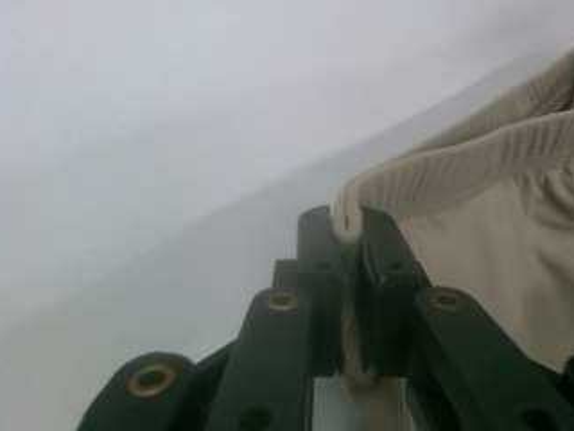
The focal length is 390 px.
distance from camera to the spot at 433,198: 17 cm
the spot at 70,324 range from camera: 13 cm
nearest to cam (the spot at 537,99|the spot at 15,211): the spot at 15,211
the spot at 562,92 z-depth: 21 cm
